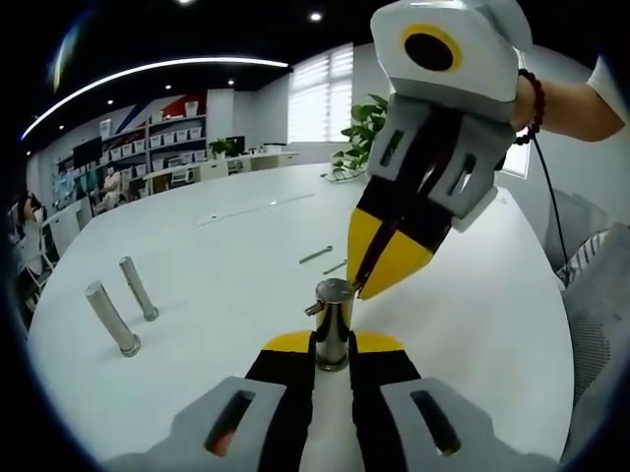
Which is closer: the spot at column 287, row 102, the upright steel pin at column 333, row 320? the upright steel pin at column 333, row 320
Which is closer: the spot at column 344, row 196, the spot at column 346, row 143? the spot at column 344, row 196
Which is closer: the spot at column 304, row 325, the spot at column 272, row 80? the spot at column 304, row 325
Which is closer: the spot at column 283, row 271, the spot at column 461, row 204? the spot at column 461, row 204
